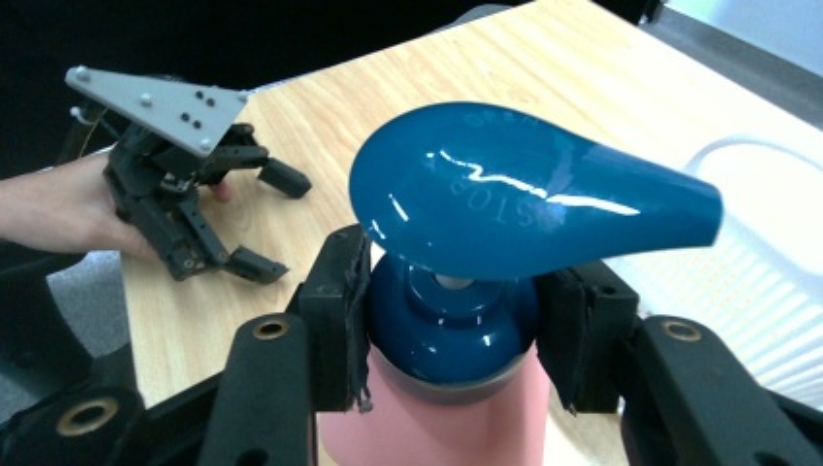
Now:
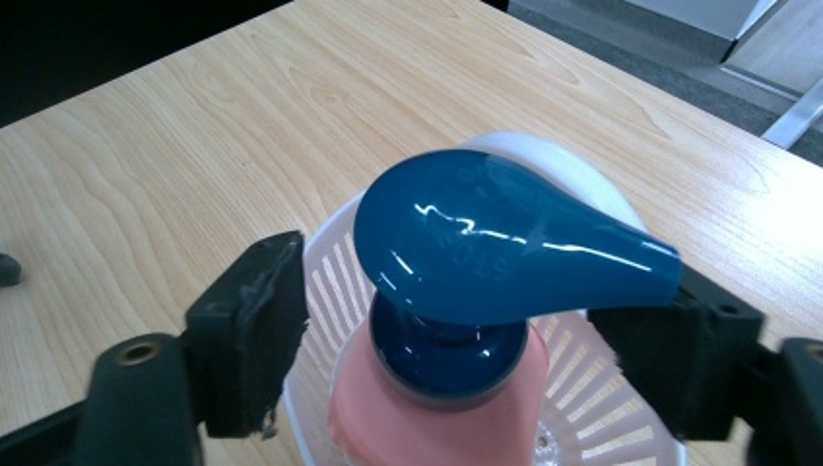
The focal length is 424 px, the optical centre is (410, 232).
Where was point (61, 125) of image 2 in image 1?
[312, 91]
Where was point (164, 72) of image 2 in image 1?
[386, 61]
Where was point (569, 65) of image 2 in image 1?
[733, 100]
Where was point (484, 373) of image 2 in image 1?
moved
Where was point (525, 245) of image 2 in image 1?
moved
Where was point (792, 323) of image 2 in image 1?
out of view
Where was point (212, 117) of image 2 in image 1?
[429, 101]
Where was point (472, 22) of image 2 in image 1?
[644, 53]
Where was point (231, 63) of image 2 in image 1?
[440, 61]
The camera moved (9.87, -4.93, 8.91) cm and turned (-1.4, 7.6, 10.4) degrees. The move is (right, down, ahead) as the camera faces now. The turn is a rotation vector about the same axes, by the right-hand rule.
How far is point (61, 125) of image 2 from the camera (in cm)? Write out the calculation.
In image 1: (312, 91)
Lens distortion: small
With the camera's turn undone = (312, 91) rotated by (1.4, -7.6, -10.4) degrees = (223, 99)
Parallax in x = 223 - 61 = 162 px
Pixels from centre = 223 - 410 = -187 px
Depth = (focal length · move right - pixels from centre · move ahead) / parallax = (424 · 9.87 - (-187) · 8.91) / 162 = (4184.88 - (-1666.17)) / 162 = 5851.05 / 162 = 36.1 cm
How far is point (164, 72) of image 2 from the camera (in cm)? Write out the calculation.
In image 1: (386, 61)
Lens distortion: small
With the camera's turn undone = (386, 61) rotated by (1.4, -7.6, -10.4) degrees = (296, 58)
Parallax in x = 296 - 164 = 132 px
Pixels from centre = 296 - 410 = -114 px
Depth = (focal length · move right - pixels from centre · move ahead) / parallax = (424 · 9.87 - (-114) · 8.91) / 132 = (4184.88 - (-1015.74)) / 132 = 5200.62 / 132 = 39.4 cm
